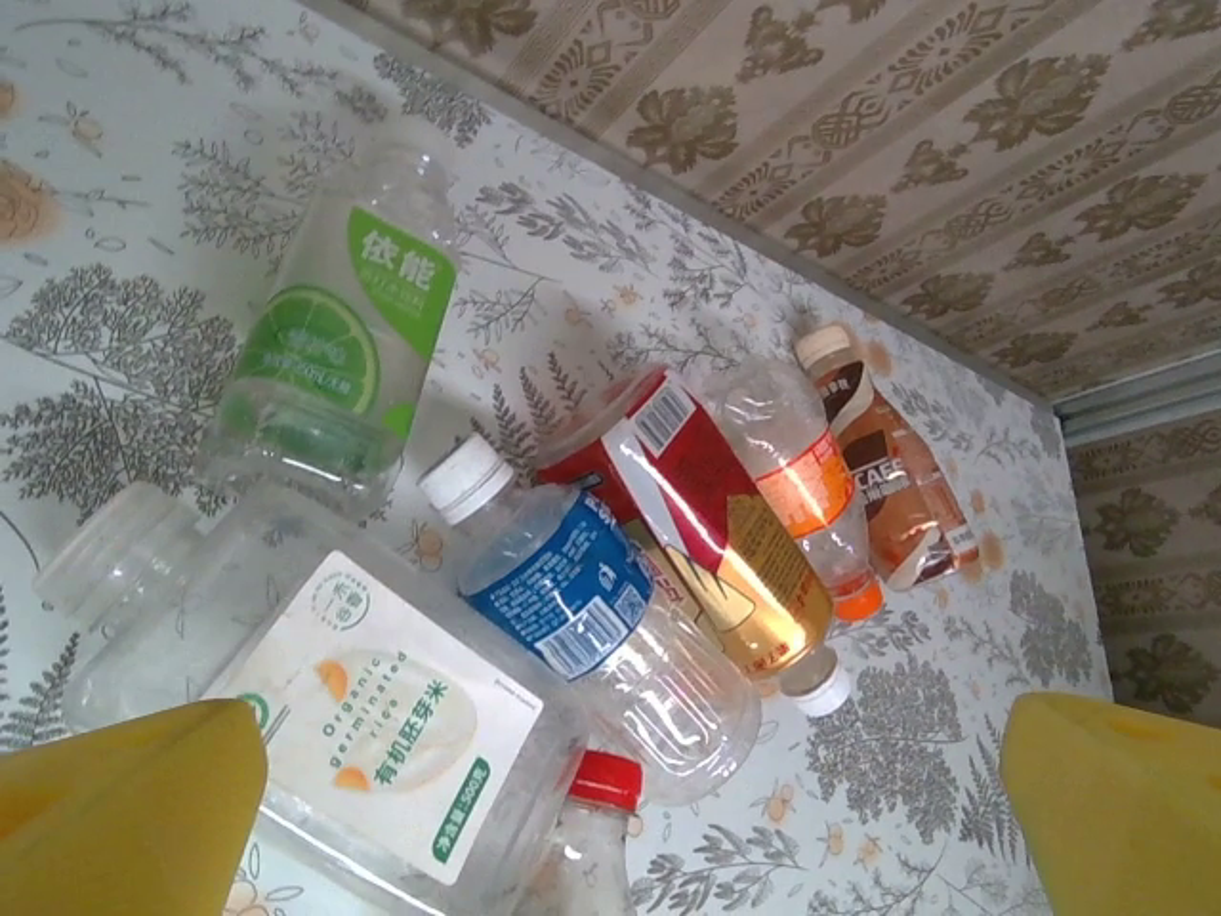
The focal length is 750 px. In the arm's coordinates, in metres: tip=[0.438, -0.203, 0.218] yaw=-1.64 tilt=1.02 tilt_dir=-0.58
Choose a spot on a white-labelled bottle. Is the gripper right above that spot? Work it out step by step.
White-labelled bottle: at (363, 714)
Going straight down, the gripper lands at: (297, 748)
Error right in the image ~ 0.017 m
Error up in the image ~ 0.009 m
Image right, in the arm's axes = (cos(yaw), sin(yaw)) = (cos(-1.64), sin(-1.64)) = (-0.069, -0.998)
Image up, in the arm's axes = (-sin(yaw), cos(yaw)) = (0.998, -0.069)
Move = error right * image right + error up * image up = 0.017 * (-0.069, -0.998) + 0.009 * (0.998, -0.069) = (0.008, -0.018) m
Target = tip + move = (0.438, -0.203) + (0.008, -0.018) = (0.446, -0.221) m
Distance to move = sqrt(0.008**2 + (-0.018)**2) = 0.01970 m
Lined up (within 0.02 m)? 0.01970 < 0.02, so yes
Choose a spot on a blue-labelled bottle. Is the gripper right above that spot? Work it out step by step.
Blue-labelled bottle: at (573, 594)
Going straight down, the gripper lands at: (297, 748)
Error right in the image ~ 0.082 m
Error up in the image ~ 0.050 m
Image right, in the arm's axes = (cos(yaw), sin(yaw)) = (cos(-1.64), sin(-1.64)) = (-0.069, -0.998)
Image up, in the arm's axes = (-sin(yaw), cos(yaw)) = (0.998, -0.069)
Move = error right * image right + error up * image up = 0.082 * (-0.069, -0.998) + 0.050 * (0.998, -0.069) = (0.044, -0.085) m
Target = tip + move = (0.438, -0.203) + (0.044, -0.085) = (0.482, -0.288) m
Distance to move = sqrt(0.044**2 + (-0.085)**2) = 0.096 m
Lined up (within 0.02 m)? 0.096 >= 0.02, so no
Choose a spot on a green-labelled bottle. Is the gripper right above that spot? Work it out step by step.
Green-labelled bottle: at (334, 344)
Going straight down, the gripper lands at: (297, 748)
Error right in the image ~ -0.008 m (as if seen from straight overhead; perspective puts the point's pixel right of the landing spot)
Error up in the image ~ 0.119 m
Image right, in the arm's axes = (cos(yaw), sin(yaw)) = (cos(-1.64), sin(-1.64)) = (-0.069, -0.998)
Image up, in the arm's axes = (-sin(yaw), cos(yaw)) = (0.998, -0.069)
Move = error right * image right + error up * image up = -0.008 * (-0.069, -0.998) + 0.119 * (0.998, -0.069) = (0.119, 0.000) m
Target = tip + move = (0.438, -0.203) + (0.119, 0.000) = (0.557, -0.203) m
Distance to move = sqrt(0.119**2 + 0.000**2) = 0.119 m
Lined up (within 0.02 m)? 0.119 >= 0.02, so no
